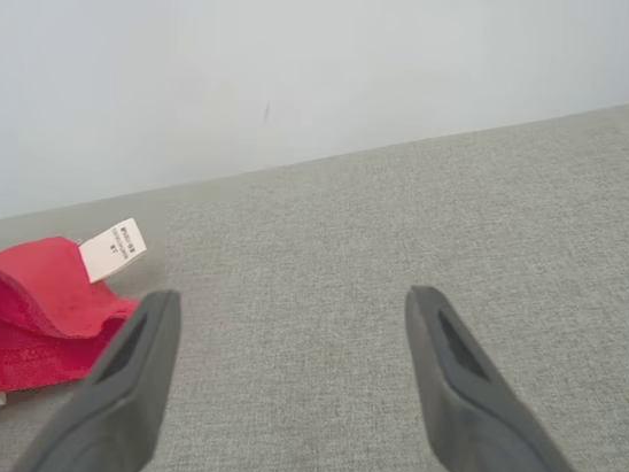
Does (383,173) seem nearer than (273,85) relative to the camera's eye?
Yes

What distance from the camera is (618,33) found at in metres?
0.535

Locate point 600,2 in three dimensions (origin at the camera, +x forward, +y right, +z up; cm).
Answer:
(52.5, 26.0, 21.0)

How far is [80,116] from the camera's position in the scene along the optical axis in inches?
23.89

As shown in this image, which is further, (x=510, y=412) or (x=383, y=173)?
(x=383, y=173)

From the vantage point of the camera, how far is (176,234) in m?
0.353

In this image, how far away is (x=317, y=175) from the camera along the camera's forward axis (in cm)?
40.2

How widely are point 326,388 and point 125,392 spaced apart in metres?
0.137

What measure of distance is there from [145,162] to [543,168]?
43.5 cm

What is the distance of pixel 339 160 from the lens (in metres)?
0.424

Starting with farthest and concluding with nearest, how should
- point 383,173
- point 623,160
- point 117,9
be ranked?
point 117,9
point 383,173
point 623,160

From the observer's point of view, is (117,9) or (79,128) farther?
(79,128)

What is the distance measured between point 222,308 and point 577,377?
157mm

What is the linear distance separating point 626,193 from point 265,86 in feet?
1.249

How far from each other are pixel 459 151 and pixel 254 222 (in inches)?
5.94

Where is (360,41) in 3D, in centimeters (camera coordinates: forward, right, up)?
(55.5, 4.5, 18.4)

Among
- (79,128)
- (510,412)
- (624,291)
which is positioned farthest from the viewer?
(79,128)

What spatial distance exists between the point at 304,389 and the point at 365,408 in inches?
1.02

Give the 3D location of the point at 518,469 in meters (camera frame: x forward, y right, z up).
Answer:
(0.068, 0.026, -0.029)

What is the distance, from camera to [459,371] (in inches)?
3.34

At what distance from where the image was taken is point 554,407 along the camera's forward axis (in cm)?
18.4

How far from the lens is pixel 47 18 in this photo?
56.3cm

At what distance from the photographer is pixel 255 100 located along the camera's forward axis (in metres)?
0.588
